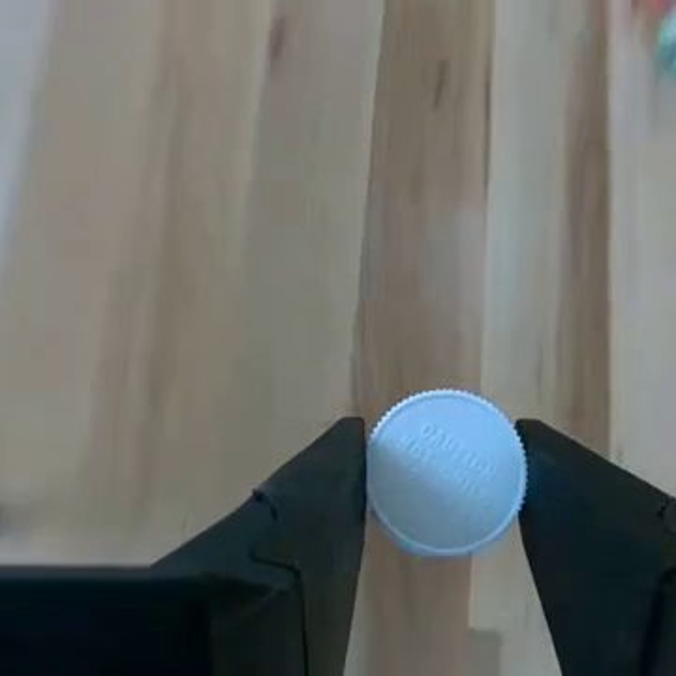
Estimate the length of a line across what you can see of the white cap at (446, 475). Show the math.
Real span ≈ 2.4 cm
Opposite edges: (446, 391), (446, 554)
Apparent span = 554 - 391 = 163 px
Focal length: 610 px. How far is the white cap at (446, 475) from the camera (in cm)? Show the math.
Depth = focal length × real span / apparent span = 610 × 2.4 / 163 = 9.0 cm
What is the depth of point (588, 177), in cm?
21.8
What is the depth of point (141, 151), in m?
0.225
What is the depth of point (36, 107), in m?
0.229
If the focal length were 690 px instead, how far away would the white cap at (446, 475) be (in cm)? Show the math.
Depth = focal length × real span / apparent span = 690 × 2.4 / 163 = 10.2 cm
